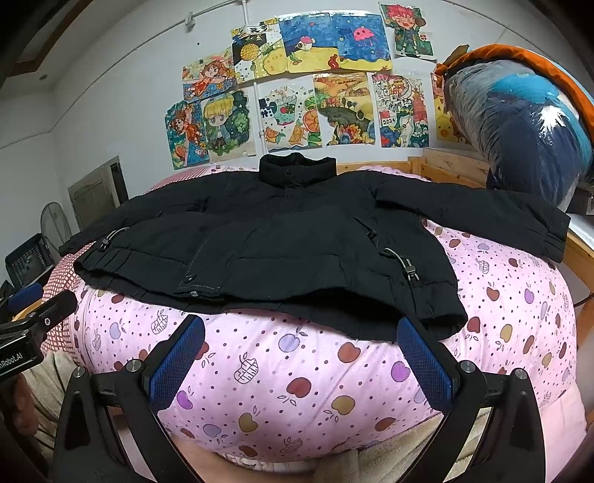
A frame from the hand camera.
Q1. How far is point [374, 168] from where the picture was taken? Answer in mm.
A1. About 759 millimeters

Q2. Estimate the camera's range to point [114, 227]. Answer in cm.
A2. About 40.4 centimeters

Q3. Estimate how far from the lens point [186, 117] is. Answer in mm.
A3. About 954 millimeters

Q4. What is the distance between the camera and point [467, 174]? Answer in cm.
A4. About 56.7 centimeters

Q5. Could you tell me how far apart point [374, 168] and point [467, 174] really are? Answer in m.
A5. About 0.339 meters

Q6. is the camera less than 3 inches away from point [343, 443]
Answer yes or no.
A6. No

